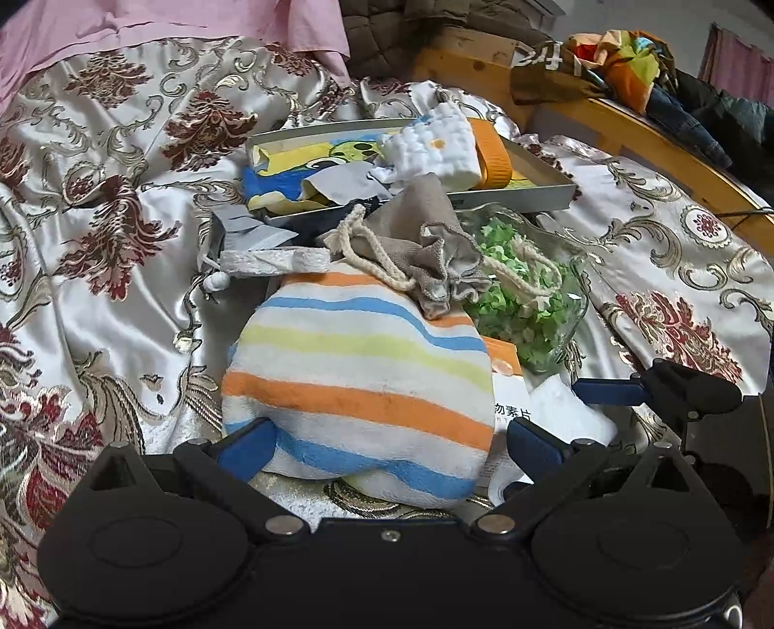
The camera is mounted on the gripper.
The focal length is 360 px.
Could you work out how the metal tray seen at (512, 198) must move to reach the striped towel seen at (358, 378), in terms of the camera's left/right, up/down and forward/back? Answer in cm.
=> 14.0 centimetres left, 15.9 centimetres down, 21.1 centimetres back
Depth relative to the camera, the white knitted cloth seen at (430, 150) vs the striped towel seen at (358, 378): closer or farther?
=> farther
is the striped towel seen at (358, 378) too wide for a gripper opening of 8 centimetres? Yes or no?
=> yes
